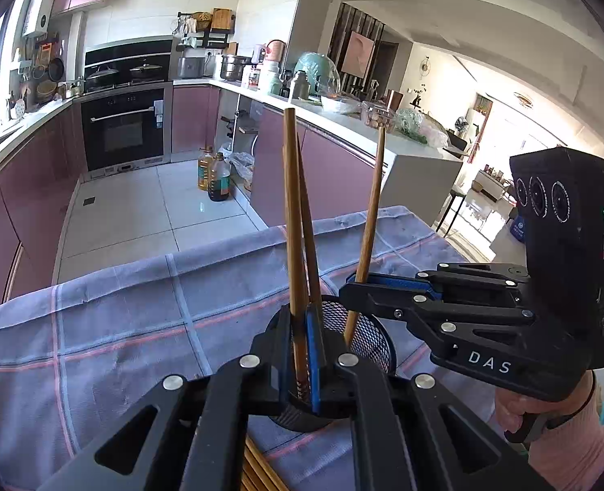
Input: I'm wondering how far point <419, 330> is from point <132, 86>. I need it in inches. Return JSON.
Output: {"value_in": 90.1}
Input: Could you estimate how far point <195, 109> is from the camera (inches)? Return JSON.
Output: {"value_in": 70.9}
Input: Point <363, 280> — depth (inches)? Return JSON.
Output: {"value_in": 5.9}
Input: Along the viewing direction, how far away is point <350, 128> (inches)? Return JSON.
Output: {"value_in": 29.3}
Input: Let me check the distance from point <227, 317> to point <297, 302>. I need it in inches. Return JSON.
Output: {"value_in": 6.2}
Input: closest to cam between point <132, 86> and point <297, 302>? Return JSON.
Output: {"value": "point <297, 302>"}
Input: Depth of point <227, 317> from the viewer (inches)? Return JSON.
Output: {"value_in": 9.5}
